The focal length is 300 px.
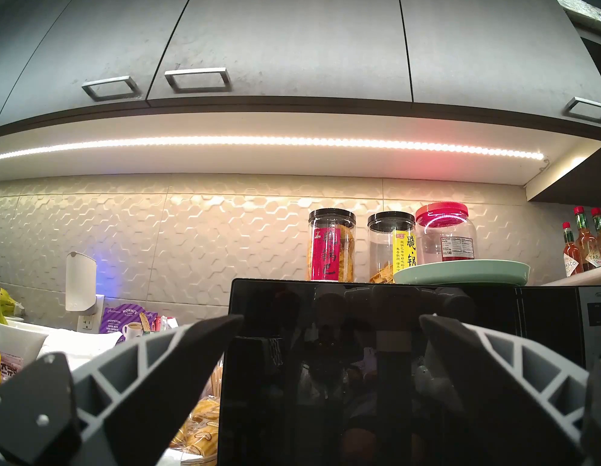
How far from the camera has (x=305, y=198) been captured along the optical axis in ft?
2.639

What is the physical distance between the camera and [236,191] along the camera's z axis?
2.724ft

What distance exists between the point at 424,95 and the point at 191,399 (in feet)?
1.716

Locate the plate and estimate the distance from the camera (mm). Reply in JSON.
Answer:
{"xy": [462, 271], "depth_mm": 304}

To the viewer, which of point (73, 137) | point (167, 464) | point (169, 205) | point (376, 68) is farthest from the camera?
point (169, 205)

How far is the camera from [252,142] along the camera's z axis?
682 millimetres

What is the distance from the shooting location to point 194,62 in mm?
520

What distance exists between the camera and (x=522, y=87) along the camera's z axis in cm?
45.3

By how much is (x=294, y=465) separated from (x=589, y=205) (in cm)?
104.0

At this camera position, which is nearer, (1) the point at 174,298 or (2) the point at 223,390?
(2) the point at 223,390

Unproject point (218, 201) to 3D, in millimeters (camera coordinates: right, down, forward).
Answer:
(-227, -87, 826)

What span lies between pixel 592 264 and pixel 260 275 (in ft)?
2.521

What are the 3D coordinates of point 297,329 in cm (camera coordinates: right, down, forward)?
(-0.4, 10.3, 31.1)

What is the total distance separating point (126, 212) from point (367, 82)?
2.432 feet

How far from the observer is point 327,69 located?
49.0cm

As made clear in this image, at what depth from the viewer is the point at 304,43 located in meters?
0.513

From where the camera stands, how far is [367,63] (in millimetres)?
488

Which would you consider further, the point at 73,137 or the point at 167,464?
the point at 73,137

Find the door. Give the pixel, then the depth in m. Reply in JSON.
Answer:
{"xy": [364, 397], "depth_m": 0.285}
